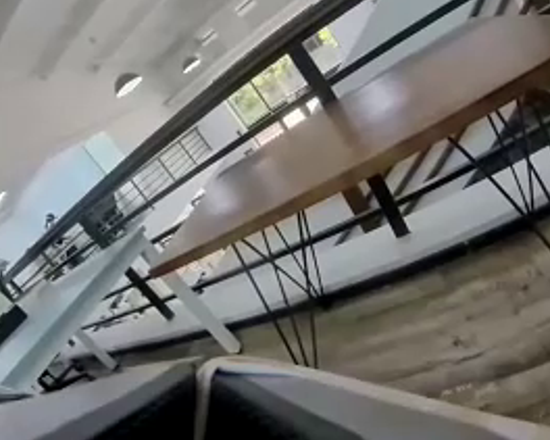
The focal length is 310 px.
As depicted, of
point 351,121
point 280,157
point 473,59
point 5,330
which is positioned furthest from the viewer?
point 5,330

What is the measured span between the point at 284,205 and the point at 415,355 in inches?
29.51

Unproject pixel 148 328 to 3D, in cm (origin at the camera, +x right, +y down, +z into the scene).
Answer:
(-80.4, 72.7, 190.3)

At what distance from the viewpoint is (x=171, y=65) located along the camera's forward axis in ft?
19.376

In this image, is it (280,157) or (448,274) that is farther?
(448,274)

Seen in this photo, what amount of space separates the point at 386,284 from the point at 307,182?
0.880 metres

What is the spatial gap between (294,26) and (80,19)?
458.3cm

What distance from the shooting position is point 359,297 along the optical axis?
130.7 cm

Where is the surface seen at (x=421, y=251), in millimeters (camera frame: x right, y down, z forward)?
(553, 117, 1184)

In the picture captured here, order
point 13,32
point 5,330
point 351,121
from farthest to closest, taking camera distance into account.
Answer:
point 13,32, point 5,330, point 351,121

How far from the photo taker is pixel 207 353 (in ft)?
5.050

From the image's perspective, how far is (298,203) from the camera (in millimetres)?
540

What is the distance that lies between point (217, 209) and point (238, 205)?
92mm

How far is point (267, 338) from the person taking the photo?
139.7 centimetres

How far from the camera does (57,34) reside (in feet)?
11.482

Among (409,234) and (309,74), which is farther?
(409,234)

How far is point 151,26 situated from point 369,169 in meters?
6.001

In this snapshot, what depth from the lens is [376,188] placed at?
3.893 feet

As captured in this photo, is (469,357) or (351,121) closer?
(351,121)

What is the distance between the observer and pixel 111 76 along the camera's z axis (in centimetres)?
518.0

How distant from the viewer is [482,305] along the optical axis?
0.963 meters

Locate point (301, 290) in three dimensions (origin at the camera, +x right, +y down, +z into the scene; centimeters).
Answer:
(12.4, 32.3, 145.3)

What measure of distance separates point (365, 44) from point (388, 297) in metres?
1.744
